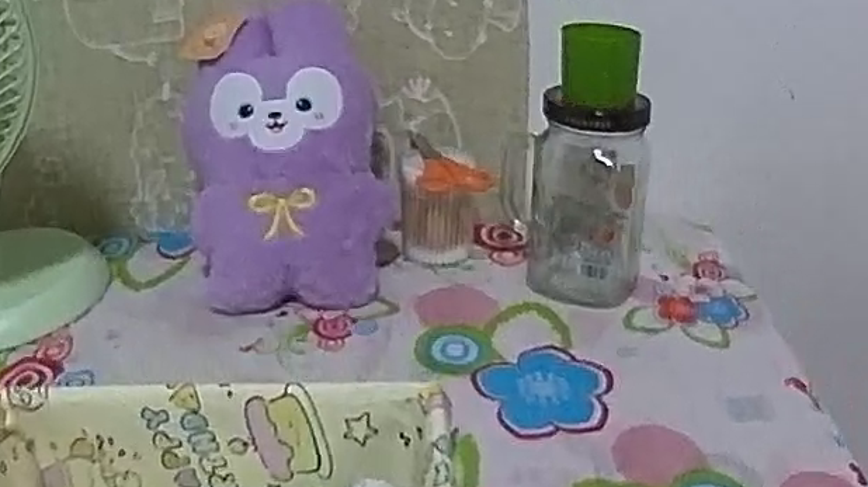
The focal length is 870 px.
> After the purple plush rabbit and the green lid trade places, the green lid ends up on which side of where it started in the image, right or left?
Left
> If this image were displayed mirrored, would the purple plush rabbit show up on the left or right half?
Right
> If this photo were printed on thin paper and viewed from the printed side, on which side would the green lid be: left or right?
Right
